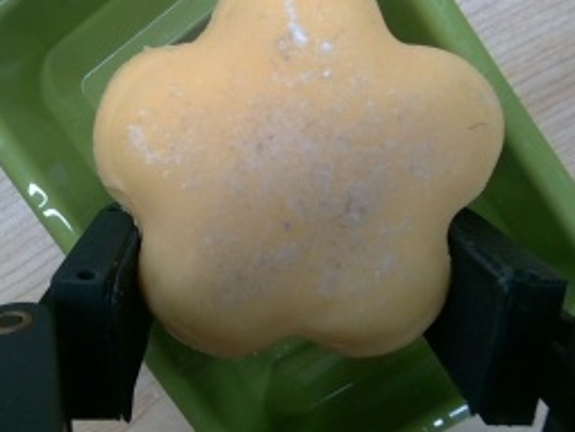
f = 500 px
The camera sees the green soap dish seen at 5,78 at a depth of 10.0 centimetres.
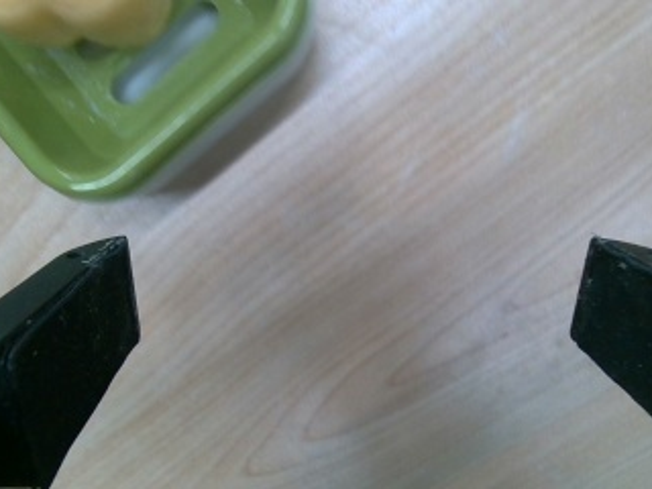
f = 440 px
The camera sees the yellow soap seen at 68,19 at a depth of 11.0 centimetres.
